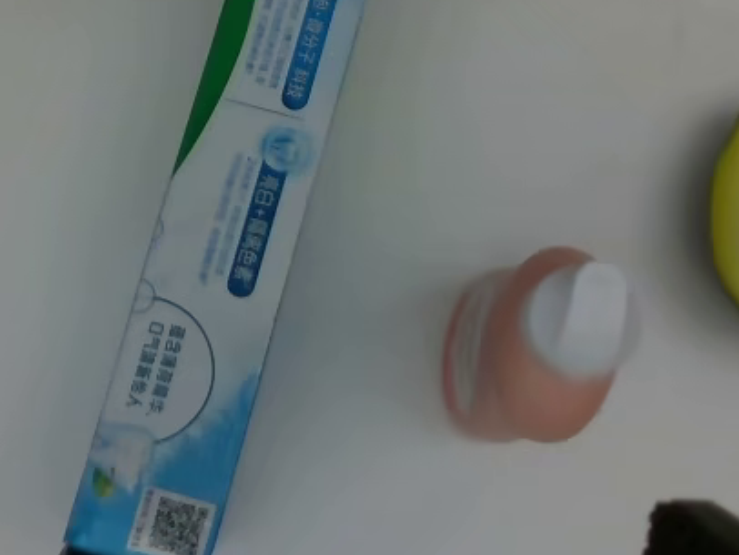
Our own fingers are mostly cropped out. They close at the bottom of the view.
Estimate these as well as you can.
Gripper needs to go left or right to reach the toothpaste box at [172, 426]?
left
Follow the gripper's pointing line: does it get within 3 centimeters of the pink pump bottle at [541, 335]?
No.
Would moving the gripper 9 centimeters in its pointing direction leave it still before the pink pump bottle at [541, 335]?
Yes.
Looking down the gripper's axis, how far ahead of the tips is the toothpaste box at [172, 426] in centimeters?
17.5
